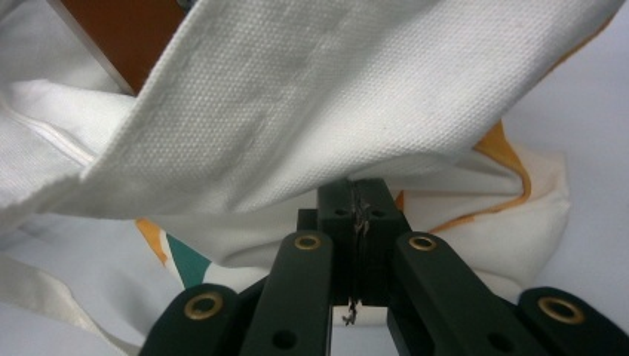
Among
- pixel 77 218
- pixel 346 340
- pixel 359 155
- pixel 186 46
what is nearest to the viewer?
pixel 186 46

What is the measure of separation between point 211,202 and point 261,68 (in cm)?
4.6

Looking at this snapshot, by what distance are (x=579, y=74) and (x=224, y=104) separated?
28.4 centimetres

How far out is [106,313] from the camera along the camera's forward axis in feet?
0.789

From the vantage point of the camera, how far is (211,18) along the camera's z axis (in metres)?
0.071

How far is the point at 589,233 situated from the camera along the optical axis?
0.560ft

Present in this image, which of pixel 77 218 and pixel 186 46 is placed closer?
pixel 186 46

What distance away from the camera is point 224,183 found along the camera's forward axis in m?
0.098

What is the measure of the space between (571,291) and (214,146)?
18.0 centimetres

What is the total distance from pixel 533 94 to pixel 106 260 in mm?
378

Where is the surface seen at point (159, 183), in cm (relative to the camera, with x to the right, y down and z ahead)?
(-4.2, 0.2, 8.8)

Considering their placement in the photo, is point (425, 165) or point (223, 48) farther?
point (425, 165)

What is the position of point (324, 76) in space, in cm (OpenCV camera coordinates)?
(0.3, -2.8, 8.8)

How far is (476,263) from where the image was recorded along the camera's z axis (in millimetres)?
174

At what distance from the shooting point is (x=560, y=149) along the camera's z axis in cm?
20.9

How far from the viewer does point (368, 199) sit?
88 mm

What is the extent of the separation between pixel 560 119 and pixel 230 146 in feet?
0.784

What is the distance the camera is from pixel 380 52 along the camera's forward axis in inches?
3.47

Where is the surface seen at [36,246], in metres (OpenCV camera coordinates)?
(-0.283, 0.071, 0.326)

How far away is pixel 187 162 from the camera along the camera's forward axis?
87 mm

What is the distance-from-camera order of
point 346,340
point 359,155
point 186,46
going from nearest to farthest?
point 186,46 < point 359,155 < point 346,340

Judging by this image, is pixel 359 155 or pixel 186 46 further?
pixel 359 155
